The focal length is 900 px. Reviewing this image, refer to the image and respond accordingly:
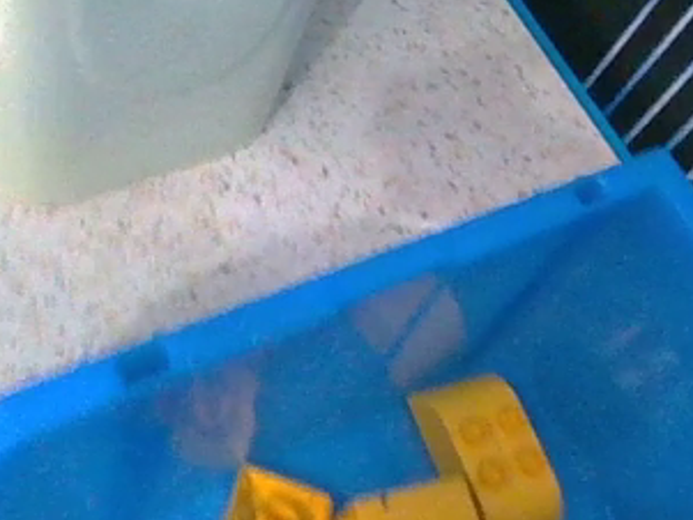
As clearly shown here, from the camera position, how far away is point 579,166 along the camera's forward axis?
16.59 inches

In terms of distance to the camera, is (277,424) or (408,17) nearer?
(277,424)

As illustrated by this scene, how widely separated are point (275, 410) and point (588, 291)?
0.393ft

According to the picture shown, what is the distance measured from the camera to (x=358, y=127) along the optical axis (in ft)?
1.292

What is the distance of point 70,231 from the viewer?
329 mm

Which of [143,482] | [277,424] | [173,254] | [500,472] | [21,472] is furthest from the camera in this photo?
[173,254]

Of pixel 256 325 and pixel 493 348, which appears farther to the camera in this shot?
pixel 493 348

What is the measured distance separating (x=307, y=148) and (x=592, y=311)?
0.139 metres

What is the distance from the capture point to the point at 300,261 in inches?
13.81

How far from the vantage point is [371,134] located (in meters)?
0.394

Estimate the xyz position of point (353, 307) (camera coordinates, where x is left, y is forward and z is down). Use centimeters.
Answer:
(-0.2, 22.5, 1.2)

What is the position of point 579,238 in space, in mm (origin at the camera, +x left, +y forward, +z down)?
(-73, 282, -7)

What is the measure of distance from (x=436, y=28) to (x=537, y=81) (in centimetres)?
5.6

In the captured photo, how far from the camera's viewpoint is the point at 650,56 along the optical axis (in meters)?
0.432

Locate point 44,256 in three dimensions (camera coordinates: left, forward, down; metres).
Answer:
(0.105, 0.321, -0.001)

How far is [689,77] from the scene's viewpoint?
416mm

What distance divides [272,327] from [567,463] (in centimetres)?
16.9

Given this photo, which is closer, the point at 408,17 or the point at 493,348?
the point at 493,348

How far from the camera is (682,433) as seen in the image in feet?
0.946

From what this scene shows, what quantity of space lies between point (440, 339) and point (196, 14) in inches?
4.99

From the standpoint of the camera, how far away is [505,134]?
0.418m

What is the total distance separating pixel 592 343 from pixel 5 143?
0.207 m

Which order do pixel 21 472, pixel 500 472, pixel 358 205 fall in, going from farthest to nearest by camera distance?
pixel 358 205
pixel 500 472
pixel 21 472
